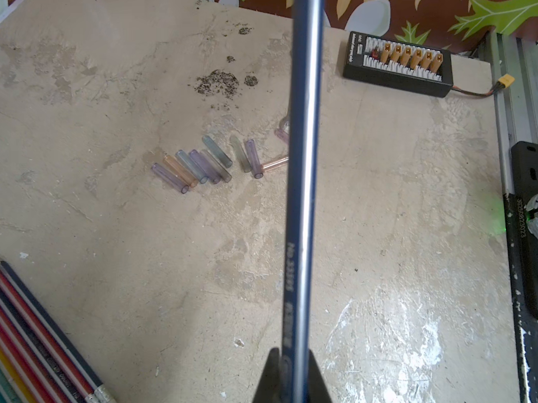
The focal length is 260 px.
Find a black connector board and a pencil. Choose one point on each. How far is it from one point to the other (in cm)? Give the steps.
Black connector board: pixel (374, 55), depth ≈ 34.9 cm
Pencil: pixel (108, 401), depth ≈ 20.9 cm
Gap across the image ≈ 43.2 cm
Depth gap = 34.9 − 20.9 = 14.0 cm
Total distance = √(gap across the image² + depth gap²) = √(43.2² + 14.0²) = 45.4 cm
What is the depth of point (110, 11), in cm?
39.0
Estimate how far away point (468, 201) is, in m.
0.297
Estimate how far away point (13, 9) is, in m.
0.401
